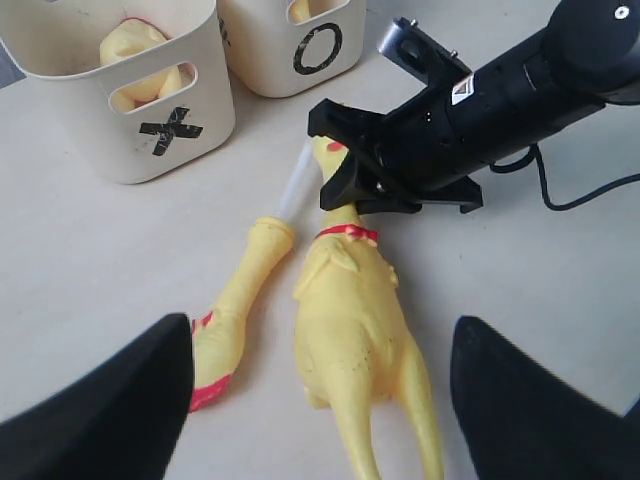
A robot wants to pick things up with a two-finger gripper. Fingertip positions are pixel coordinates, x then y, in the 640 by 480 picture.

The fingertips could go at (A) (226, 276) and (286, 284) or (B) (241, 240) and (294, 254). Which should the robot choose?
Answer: A

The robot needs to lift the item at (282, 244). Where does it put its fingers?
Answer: [[209, 302], [266, 319]]

